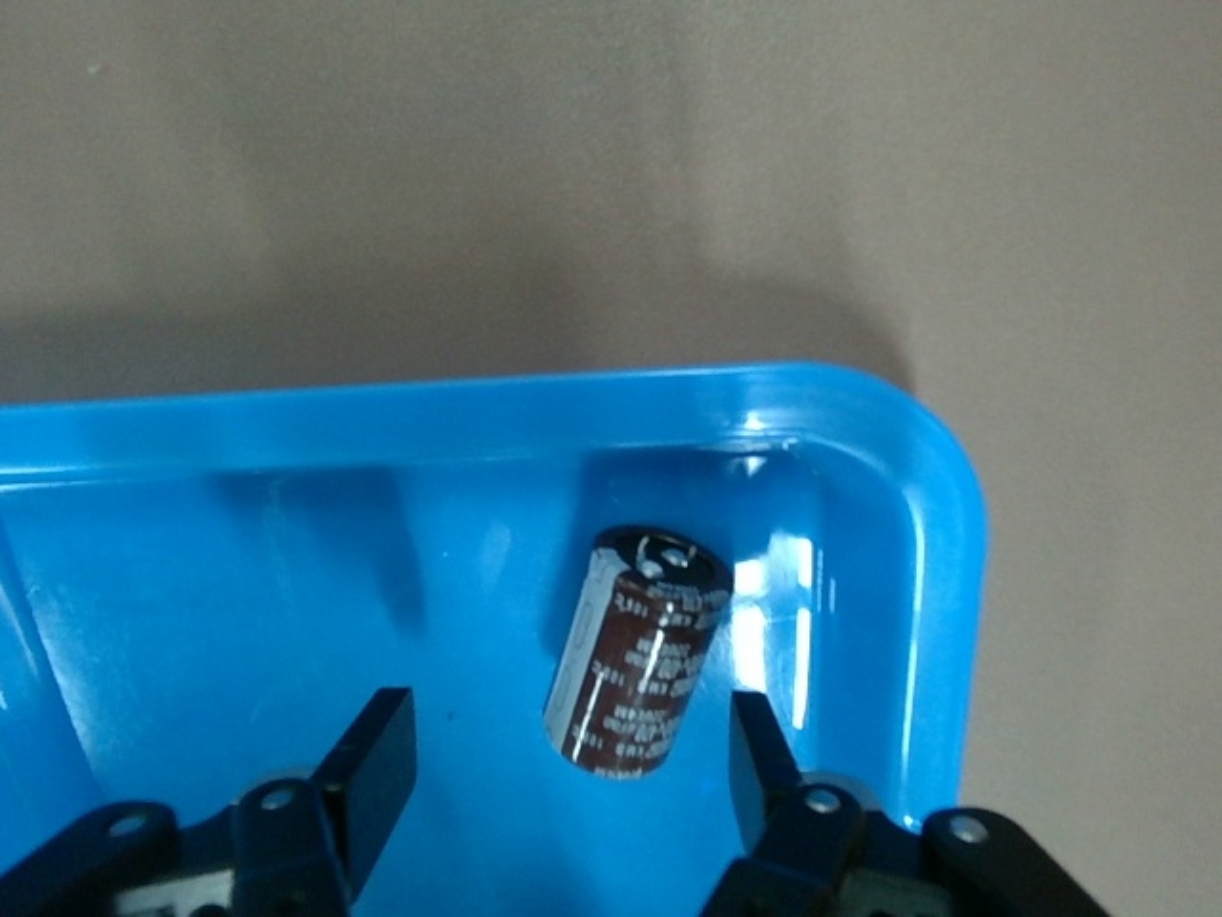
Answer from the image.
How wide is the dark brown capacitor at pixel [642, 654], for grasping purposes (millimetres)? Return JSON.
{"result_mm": 28}

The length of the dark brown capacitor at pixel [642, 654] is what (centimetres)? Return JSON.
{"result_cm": 5.3}

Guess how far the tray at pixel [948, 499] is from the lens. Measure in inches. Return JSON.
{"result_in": 5.0}

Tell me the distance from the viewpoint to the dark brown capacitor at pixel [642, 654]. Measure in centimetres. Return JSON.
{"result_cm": 14.5}

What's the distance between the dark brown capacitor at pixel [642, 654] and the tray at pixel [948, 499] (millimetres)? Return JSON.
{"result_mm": 63}

